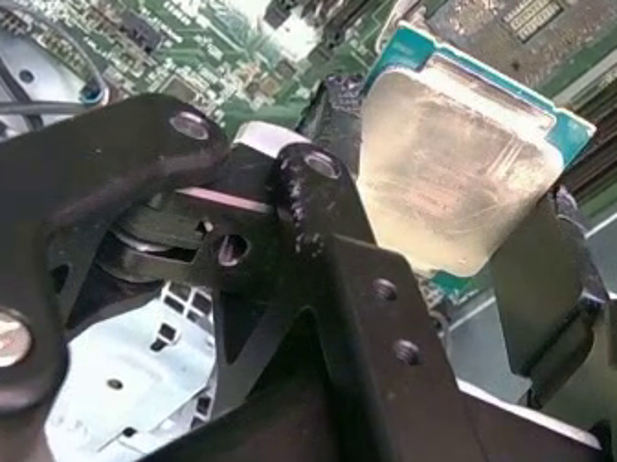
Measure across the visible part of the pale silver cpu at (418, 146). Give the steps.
Actual size ≈ 4.1 cm
Edge pixels: (359, 112), (527, 210)
Size in the image = √((527 - 359)² + (210 - 112)²) = 194 px
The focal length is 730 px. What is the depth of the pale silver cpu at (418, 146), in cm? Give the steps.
Depth = focal length · actual size / size in the image = 730 · 4.1 / 194 = 15.4 cm
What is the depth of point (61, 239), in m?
0.08
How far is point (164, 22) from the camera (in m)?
0.27
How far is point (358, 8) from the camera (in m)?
0.27
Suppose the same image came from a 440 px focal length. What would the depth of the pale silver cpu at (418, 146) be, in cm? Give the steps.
Depth = focal length · actual size / size in the image = 440 · 4.1 / 194 = 9.3 cm
